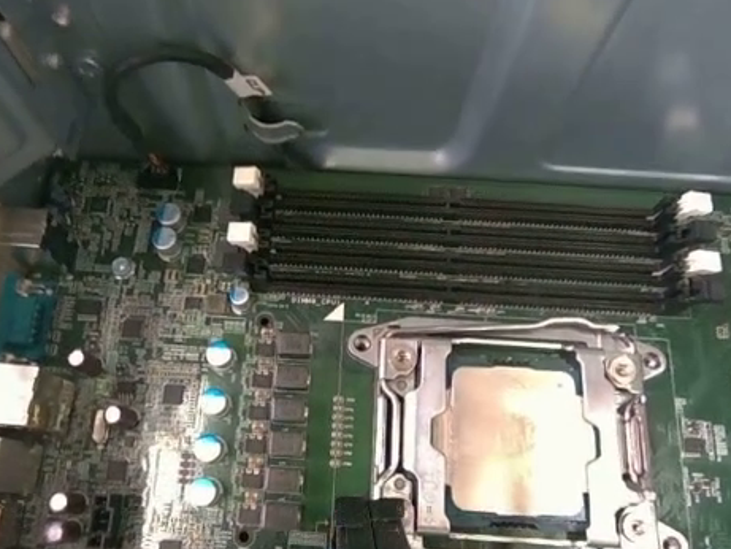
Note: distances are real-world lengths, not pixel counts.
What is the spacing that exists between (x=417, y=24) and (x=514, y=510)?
0.136 metres

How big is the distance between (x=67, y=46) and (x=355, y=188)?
101mm

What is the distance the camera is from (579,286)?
214 millimetres

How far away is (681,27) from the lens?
15.9 centimetres

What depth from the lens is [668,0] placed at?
151 mm

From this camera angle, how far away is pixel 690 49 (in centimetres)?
16.6

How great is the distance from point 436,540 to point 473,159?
0.407 feet

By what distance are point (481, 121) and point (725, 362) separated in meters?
0.112

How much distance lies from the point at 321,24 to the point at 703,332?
0.157 metres

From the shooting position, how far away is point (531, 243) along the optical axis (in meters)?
0.217

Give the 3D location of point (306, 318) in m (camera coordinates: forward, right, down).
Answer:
(0.206, -0.019, 0.014)

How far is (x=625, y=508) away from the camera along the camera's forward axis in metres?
0.185

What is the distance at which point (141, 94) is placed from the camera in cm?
18.7

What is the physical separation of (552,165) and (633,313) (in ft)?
0.186

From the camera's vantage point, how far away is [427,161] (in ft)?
0.736

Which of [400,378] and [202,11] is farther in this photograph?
[400,378]

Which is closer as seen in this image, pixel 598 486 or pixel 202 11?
pixel 202 11

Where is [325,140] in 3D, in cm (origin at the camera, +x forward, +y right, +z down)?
(21.7, -1.4, -4.6)

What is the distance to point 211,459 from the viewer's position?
0.595ft

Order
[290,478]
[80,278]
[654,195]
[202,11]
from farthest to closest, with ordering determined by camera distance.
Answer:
[654,195] → [80,278] → [290,478] → [202,11]

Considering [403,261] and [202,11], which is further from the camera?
[403,261]

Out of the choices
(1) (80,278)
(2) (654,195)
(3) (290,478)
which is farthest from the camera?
(2) (654,195)

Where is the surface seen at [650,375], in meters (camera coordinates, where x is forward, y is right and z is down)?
(0.205, 0.091, 0.032)
